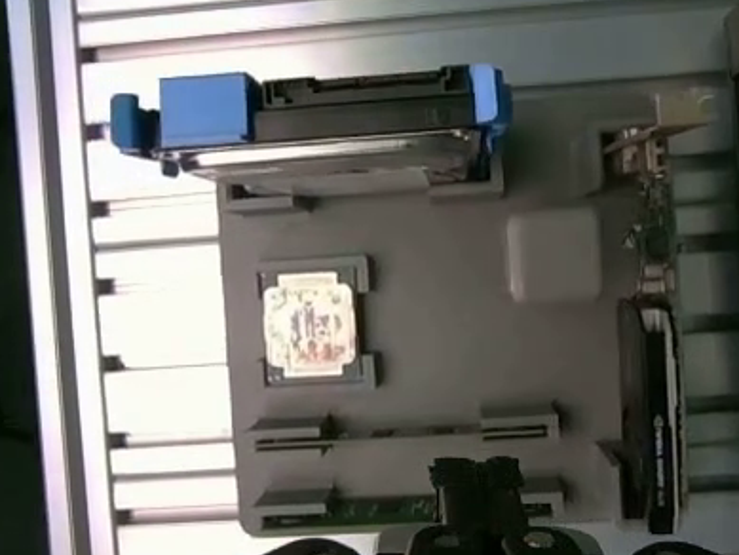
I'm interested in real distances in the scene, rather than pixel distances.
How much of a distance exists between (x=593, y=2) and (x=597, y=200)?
0.10 m

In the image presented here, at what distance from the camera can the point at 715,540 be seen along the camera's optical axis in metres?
0.36

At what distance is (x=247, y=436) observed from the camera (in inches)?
14.92

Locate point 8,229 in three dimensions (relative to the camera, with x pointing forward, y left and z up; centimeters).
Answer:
(124.9, 58.1, 7.9)

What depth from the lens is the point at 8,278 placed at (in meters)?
1.25

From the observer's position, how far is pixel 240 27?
1.251 feet

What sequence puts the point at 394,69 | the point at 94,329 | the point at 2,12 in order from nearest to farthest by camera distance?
the point at 394,69 → the point at 94,329 → the point at 2,12

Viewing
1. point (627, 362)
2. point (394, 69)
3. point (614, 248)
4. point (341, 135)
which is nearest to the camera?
point (341, 135)

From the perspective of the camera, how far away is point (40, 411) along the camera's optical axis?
0.40 m

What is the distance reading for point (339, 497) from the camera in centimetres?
37.7

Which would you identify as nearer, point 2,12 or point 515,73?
point 515,73

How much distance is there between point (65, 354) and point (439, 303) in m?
0.20

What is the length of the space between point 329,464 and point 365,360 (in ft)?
0.19

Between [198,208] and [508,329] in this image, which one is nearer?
[508,329]

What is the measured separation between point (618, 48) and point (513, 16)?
0.176 feet

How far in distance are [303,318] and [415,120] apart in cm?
16.2

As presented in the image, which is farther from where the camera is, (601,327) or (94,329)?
(94,329)

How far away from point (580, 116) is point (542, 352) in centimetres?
11.6

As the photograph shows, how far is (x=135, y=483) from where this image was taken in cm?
39.8

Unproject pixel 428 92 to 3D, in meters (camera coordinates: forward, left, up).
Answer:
(0.217, -0.017, 0.054)

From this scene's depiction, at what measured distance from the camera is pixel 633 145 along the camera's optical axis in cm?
29.3

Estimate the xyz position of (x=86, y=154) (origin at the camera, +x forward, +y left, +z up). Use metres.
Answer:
(0.396, 0.146, 0.064)

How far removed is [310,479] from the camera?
14.87 inches
